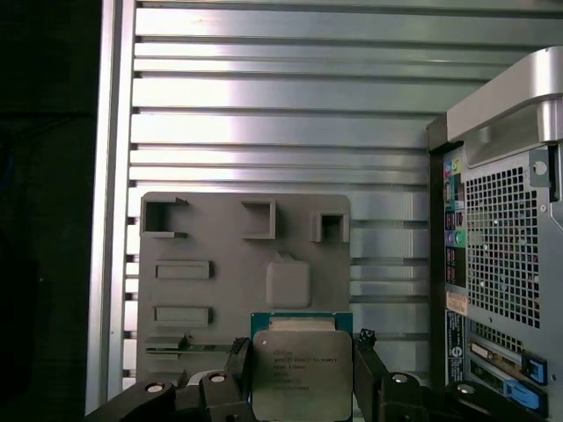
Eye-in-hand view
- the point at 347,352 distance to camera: 14.8 cm
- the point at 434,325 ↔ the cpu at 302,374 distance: 25.5 cm
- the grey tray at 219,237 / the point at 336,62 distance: 22.9 cm
